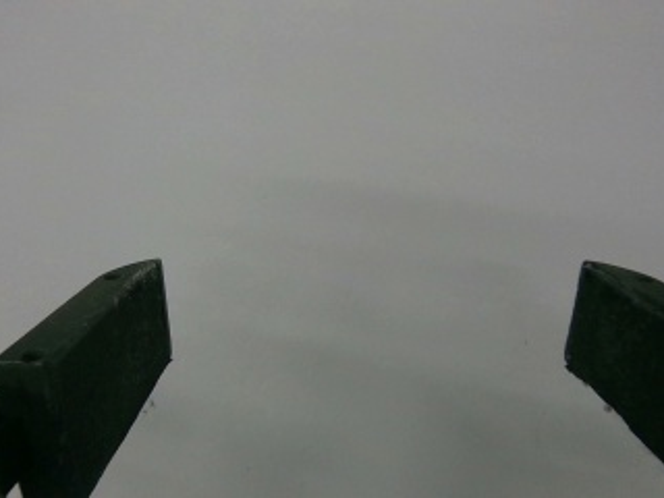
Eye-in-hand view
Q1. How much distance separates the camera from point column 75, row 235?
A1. 154 millimetres

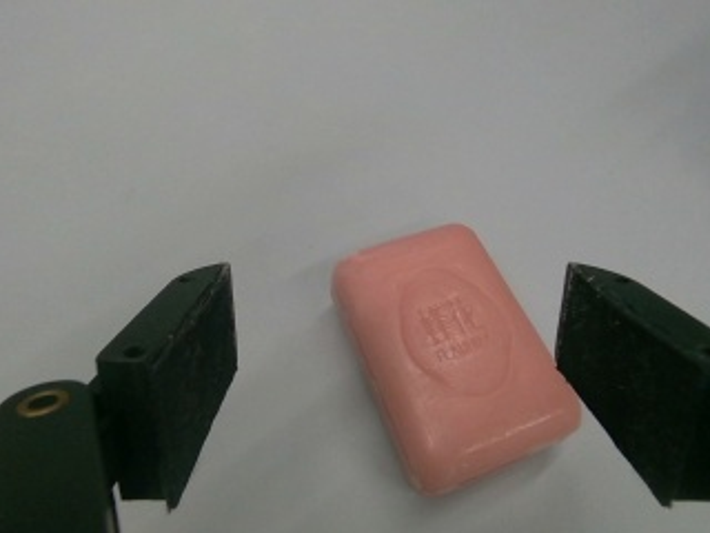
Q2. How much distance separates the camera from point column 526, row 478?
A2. 150 millimetres

